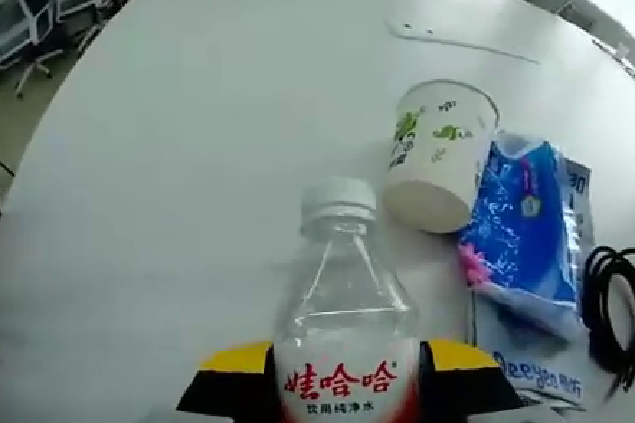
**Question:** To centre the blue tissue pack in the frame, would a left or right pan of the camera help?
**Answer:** Right

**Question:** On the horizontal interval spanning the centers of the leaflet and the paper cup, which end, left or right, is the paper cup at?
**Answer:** Left

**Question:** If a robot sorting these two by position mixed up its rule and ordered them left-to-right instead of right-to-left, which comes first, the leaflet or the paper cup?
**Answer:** The paper cup

